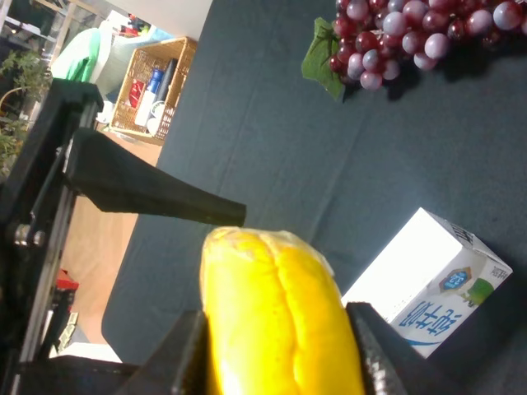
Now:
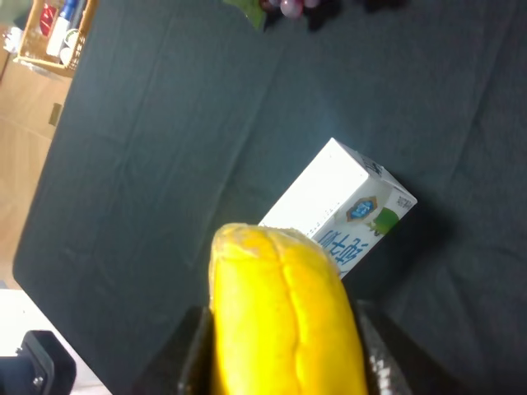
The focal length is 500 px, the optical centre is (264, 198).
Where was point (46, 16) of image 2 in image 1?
[135, 90]
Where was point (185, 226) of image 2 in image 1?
hidden
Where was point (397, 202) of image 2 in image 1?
[492, 273]
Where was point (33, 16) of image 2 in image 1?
[123, 91]
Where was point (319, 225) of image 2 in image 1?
[411, 297]
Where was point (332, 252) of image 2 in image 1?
[423, 322]
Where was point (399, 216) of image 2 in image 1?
[494, 287]
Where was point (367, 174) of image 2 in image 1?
[460, 245]
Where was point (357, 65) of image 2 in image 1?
[440, 133]
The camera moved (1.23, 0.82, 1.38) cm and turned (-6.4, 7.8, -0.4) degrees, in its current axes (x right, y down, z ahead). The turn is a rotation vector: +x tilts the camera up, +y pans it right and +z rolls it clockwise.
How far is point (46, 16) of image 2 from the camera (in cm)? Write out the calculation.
In image 1: (135, 90)
Lens distortion: small
With the camera's turn undone = (135, 90) rotated by (6.4, -7.8, 0.4) degrees = (55, 22)
Disparity in x = 55 - 46 = 9 px, too small to triangulate
Depth ~ 139.6 cm
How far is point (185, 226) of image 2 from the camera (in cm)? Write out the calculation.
In image 1: hidden, so can't triangulate
Depth ~ 49.5 cm
